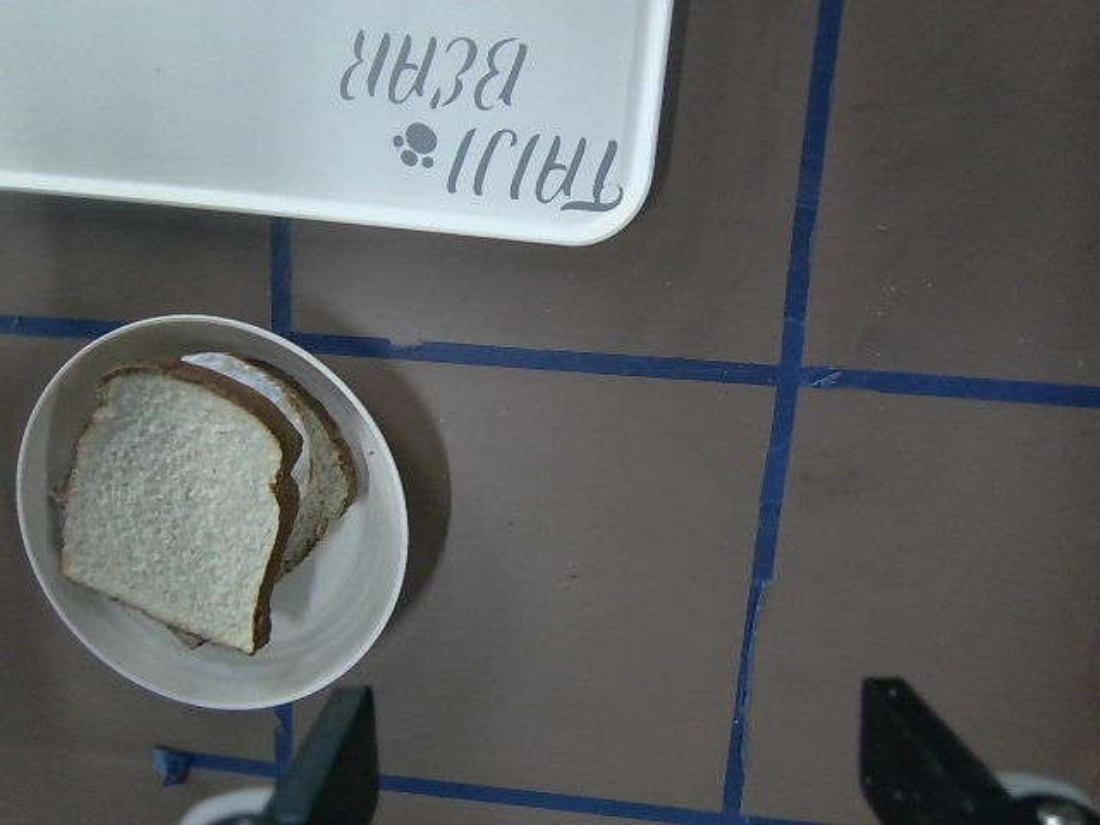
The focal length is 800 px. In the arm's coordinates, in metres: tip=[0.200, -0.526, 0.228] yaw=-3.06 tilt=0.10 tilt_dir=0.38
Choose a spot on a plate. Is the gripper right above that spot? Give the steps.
Plate: at (334, 602)
Going straight down, the gripper lands at: (622, 464)
Gap right in the picture ~ -0.149 m
Gap up in the picture ~ -0.073 m
Picture right, in the arm's axes = (cos(yaw), sin(yaw)) = (cos(-3.06), sin(-3.06)) = (-0.997, -0.082)
Picture up, in the arm's axes = (-sin(yaw), cos(yaw)) = (0.082, -0.997)
Move = gap right * picture right + gap up * picture up = -0.149 * (-0.997, -0.082) + (-0.073) * (0.082, -0.997) = (0.143, 0.085) m
New position = tip + move = (0.200, -0.526) + (0.143, 0.085) = (0.343, -0.441) m
Distance to move = sqrt(0.143**2 + 0.085**2) = 0.166 m
Lined up (within 0.02 m)? 0.166 >= 0.02, so no
